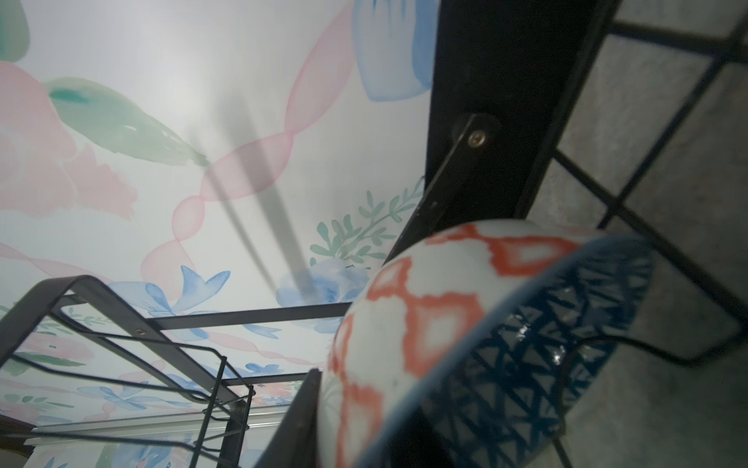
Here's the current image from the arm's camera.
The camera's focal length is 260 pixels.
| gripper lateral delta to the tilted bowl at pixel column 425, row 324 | Right: 17 millimetres. |
